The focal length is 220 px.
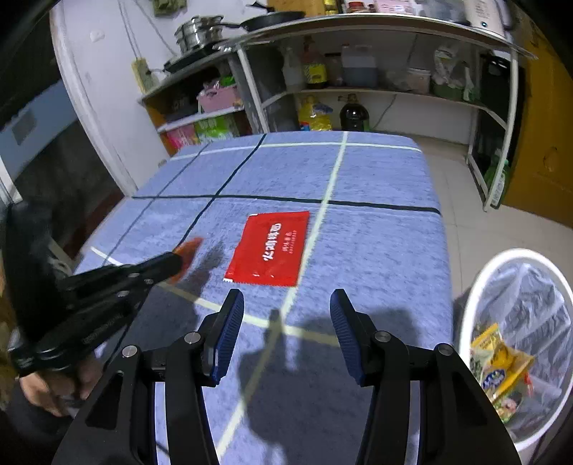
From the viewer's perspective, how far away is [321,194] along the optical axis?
266 millimetres

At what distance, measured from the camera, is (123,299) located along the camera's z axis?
0.108m

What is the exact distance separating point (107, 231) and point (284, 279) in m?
0.409

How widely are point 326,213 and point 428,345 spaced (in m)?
0.171

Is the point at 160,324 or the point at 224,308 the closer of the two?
the point at 224,308

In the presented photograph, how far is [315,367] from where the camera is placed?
0.463ft

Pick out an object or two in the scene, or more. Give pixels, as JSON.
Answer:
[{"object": "white trash bin", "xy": [516, 342]}]

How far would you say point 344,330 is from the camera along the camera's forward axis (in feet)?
0.294

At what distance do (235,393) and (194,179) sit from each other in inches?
14.22

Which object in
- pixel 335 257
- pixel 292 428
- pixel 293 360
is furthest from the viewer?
pixel 335 257

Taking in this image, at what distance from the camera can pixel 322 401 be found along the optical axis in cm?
12.2

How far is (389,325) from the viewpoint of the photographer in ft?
0.483

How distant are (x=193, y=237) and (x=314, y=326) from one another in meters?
0.190

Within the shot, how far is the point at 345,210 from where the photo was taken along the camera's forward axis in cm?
23.8

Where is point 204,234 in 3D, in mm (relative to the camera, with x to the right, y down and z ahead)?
(-103, -8, 267)

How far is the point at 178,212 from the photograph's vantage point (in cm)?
31.6

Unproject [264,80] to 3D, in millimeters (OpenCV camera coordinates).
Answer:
(-95, -707, 782)

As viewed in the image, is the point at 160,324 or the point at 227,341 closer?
the point at 227,341
